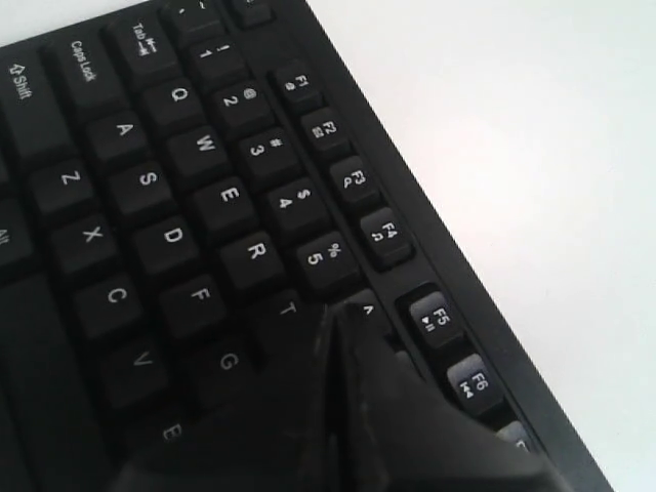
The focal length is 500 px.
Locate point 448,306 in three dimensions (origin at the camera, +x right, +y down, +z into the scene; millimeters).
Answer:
(34, 23, 140)

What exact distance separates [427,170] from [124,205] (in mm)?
103

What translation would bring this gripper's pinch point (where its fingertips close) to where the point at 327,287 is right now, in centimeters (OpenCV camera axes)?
(-0.1, -1.6, 1.9)

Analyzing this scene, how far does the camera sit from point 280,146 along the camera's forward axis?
0.154 meters

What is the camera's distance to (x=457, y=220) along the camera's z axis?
17.7 cm

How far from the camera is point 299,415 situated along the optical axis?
0.069m

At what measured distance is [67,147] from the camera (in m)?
0.147

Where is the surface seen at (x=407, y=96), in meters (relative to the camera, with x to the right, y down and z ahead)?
(0.031, -0.049, 0.193)

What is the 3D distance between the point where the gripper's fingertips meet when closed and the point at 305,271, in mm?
30

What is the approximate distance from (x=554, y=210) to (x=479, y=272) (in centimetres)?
4.0

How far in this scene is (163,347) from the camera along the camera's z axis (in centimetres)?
13.2

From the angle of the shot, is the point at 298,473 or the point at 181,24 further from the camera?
the point at 181,24

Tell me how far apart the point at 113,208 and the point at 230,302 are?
0.043m

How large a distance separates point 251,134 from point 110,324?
0.222 ft

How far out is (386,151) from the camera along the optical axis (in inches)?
6.30

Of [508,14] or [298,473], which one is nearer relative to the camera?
[298,473]

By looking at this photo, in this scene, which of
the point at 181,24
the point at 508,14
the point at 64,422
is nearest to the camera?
the point at 64,422

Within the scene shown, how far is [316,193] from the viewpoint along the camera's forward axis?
149 millimetres

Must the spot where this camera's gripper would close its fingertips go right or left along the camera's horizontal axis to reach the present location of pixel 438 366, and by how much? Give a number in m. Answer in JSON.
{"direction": "right", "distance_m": 0.028}

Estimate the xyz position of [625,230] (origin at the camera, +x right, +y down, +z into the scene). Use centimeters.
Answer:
(10.9, 0.2, 18.6)

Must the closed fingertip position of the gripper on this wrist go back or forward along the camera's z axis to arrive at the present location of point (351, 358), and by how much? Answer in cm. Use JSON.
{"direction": "back", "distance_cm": 3.1}

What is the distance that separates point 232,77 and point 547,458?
14.1cm

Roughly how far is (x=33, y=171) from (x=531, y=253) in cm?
16.0

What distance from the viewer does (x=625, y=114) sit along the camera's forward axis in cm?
20.6

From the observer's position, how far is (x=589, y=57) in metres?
0.213

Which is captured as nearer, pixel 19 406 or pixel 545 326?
pixel 19 406

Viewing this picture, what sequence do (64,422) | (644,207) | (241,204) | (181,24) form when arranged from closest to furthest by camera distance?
(64,422) → (241,204) → (181,24) → (644,207)
